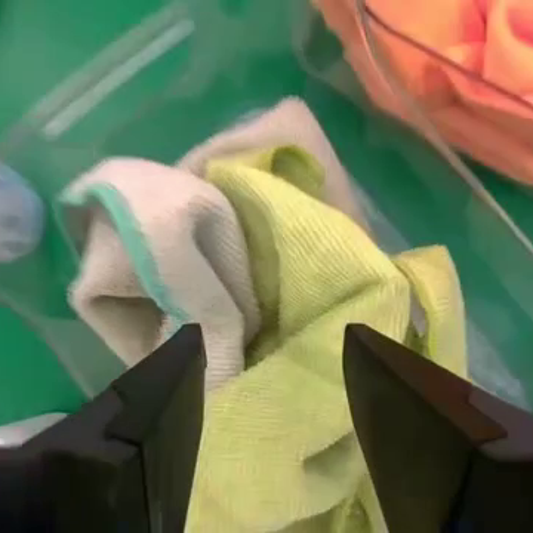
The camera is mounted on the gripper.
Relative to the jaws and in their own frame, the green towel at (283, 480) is 0 cm right, 6 cm down and 2 cm forward.
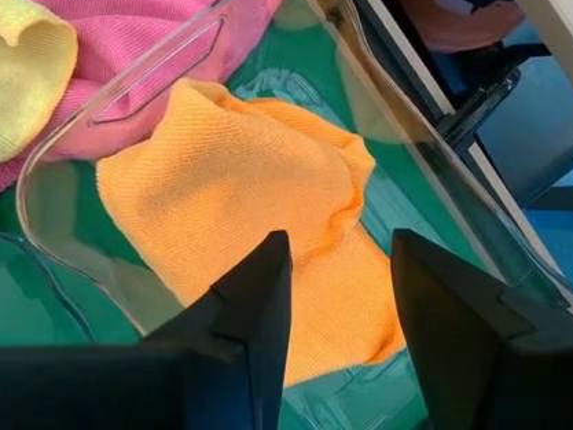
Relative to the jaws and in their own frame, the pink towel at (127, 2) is 12 cm left, 6 cm up and 20 cm forward.
